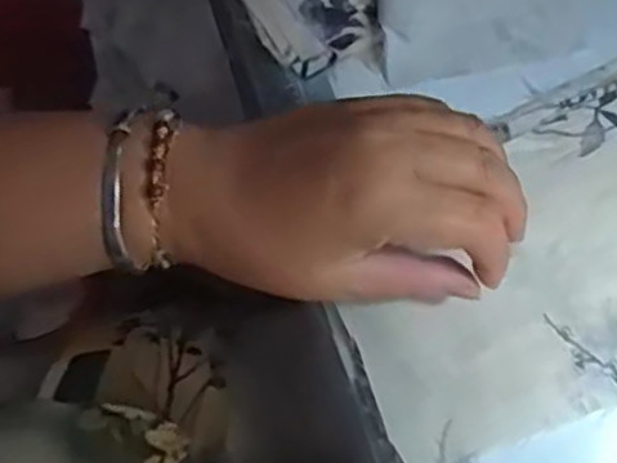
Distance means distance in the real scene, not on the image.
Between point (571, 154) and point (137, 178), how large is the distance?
19.5 centimetres

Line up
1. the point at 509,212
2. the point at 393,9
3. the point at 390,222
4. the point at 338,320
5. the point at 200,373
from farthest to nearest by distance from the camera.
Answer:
the point at 200,373 → the point at 393,9 → the point at 338,320 → the point at 509,212 → the point at 390,222

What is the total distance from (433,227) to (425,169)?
0.021m

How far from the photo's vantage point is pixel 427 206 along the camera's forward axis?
28.6cm

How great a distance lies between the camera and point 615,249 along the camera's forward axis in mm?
351

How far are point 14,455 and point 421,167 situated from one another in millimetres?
188

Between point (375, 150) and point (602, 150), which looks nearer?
point (375, 150)

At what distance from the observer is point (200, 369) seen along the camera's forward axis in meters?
0.491

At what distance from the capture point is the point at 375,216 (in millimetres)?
281

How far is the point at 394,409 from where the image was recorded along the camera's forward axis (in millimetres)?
334

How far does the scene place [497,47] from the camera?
39.7 cm

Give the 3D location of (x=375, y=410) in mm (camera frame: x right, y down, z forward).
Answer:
(28, 72, 339)

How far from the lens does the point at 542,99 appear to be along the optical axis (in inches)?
15.03

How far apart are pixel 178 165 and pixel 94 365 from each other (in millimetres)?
227

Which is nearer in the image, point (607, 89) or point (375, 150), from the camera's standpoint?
point (375, 150)

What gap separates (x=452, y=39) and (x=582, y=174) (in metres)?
0.094

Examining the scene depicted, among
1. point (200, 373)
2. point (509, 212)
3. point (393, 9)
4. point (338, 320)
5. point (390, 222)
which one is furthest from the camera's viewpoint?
point (200, 373)

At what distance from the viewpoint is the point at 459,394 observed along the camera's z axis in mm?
333

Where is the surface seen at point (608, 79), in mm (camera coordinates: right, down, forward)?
(150, -76, 386)

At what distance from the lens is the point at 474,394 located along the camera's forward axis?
33.3 cm

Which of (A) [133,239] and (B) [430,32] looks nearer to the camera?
(A) [133,239]

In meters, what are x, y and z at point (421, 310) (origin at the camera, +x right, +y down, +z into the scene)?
(0.048, 0.033, 0.344)

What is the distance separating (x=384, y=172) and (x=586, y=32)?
0.608 feet
